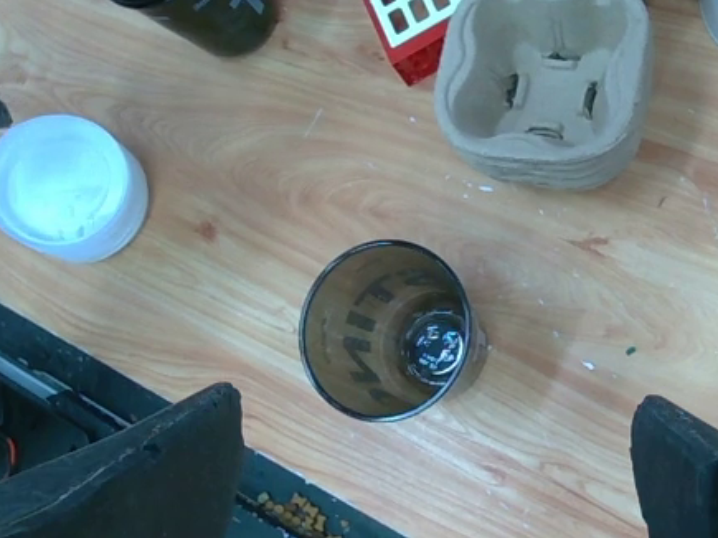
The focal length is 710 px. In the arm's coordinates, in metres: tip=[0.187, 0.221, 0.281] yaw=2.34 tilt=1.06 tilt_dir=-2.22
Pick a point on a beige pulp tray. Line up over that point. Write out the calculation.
Beige pulp tray: pixel (550, 48)
Going straight down, the gripper lands at: (580, 423)
Offset right in the image: about -0.005 m
Offset up in the image: about 0.205 m
Image right, in the arm's axes = (cos(yaw), sin(yaw)) = (cos(2.34), sin(2.34)) = (-0.696, 0.718)
Image up, in the arm's axes = (-sin(yaw), cos(yaw)) = (-0.718, -0.696)
Move = offset right * image right + offset up * image up = -0.005 * (-0.696, 0.718) + 0.205 * (-0.718, -0.696) = (-0.144, -0.146) m
Target = tip + move = (0.187, 0.221) + (-0.144, -0.146) = (0.043, 0.075) m
Length of the move = sqrt((-0.144)^2 + (-0.146)^2) = 0.205 m
Lined up already (within 0.02 m)? 0.205 >= 0.02, so no
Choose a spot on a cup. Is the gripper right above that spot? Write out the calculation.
Cup: pixel (395, 345)
Going straight down, the gripper lands at: (580, 423)
Offset right in the image: about -0.108 m
Offset up in the image: about 0.047 m
Image right, in the arm's axes = (cos(yaw), sin(yaw)) = (cos(2.34), sin(2.34)) = (-0.696, 0.718)
Image up, in the arm's axes = (-sin(yaw), cos(yaw)) = (-0.718, -0.696)
Move = offset right * image right + offset up * image up = -0.108 * (-0.696, 0.718) + 0.047 * (-0.718, -0.696) = (0.041, -0.110) m
Target = tip + move = (0.187, 0.221) + (0.041, -0.110) = (0.228, 0.111) m
Length of the move = sqrt(0.041^2 + (-0.110)^2) = 0.117 m
Lined up (within 0.02 m)? 0.117 >= 0.02, so no
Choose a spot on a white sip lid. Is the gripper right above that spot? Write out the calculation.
White sip lid: pixel (65, 188)
Going straight down, the gripper lands at: (580, 423)
Offset right in the image: about -0.332 m
Offset up in the image: about 0.157 m
Image right, in the arm's axes = (cos(yaw), sin(yaw)) = (cos(2.34), sin(2.34)) = (-0.696, 0.718)
Image up, in the arm's axes = (-sin(yaw), cos(yaw)) = (-0.718, -0.696)
Move = offset right * image right + offset up * image up = -0.332 * (-0.696, 0.718) + 0.157 * (-0.718, -0.696) = (0.118, -0.348) m
Target = tip + move = (0.187, 0.221) + (0.118, -0.348) = (0.305, -0.127) m
Length of the move = sqrt(0.118^2 + (-0.348)^2) = 0.367 m
Lined up (within 0.02 m)? 0.367 >= 0.02, so no
